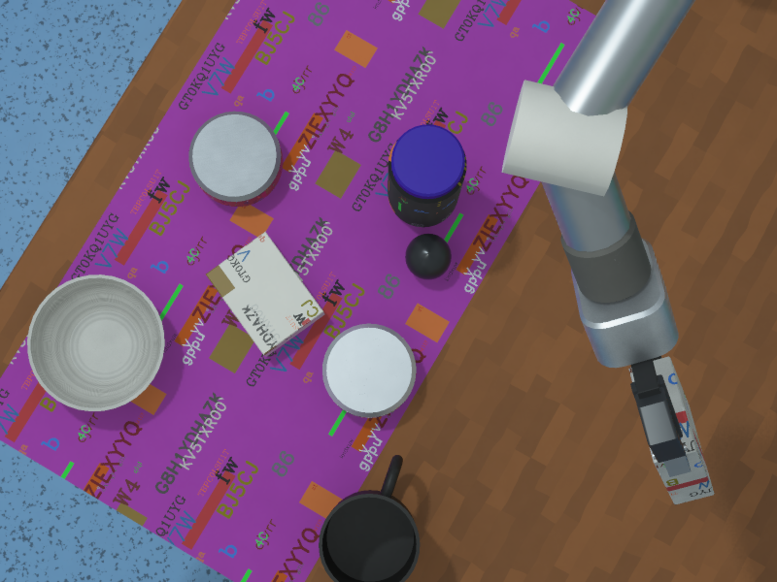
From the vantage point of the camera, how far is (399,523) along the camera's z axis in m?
1.25

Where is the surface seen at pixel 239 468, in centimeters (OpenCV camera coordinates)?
(-13.7, 16.4, 126.3)

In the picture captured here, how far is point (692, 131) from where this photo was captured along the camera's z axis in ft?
4.27

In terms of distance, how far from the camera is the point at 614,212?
79.5 centimetres

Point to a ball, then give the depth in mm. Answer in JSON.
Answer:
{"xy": [428, 256], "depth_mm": 1242}

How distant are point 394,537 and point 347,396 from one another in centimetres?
13.8

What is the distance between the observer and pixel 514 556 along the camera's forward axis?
1255 mm

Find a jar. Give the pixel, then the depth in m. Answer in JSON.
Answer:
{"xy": [425, 175], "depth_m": 1.140}

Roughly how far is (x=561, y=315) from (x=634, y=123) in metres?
0.20

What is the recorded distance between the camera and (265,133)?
4.142 ft

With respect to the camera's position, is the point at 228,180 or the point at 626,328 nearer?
the point at 626,328

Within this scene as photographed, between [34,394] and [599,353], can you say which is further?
[34,394]

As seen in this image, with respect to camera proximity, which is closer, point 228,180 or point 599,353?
point 599,353

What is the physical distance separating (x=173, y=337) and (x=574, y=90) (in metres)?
0.62

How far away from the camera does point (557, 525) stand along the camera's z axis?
1.26 metres

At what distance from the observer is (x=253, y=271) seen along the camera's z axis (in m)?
1.26

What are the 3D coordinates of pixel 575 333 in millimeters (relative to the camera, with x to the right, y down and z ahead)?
(174, 39, 1278)

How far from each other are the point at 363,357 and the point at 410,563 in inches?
7.38

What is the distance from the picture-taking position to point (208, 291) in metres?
1.28
